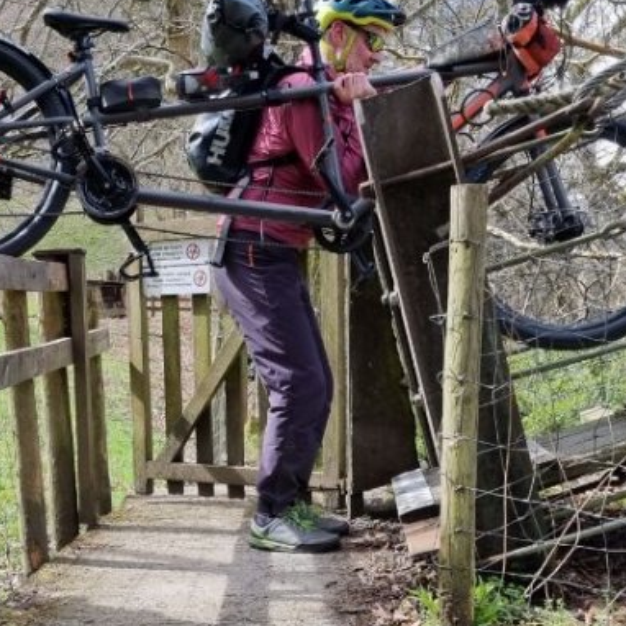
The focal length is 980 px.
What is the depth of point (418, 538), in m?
3.66
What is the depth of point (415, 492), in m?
3.96
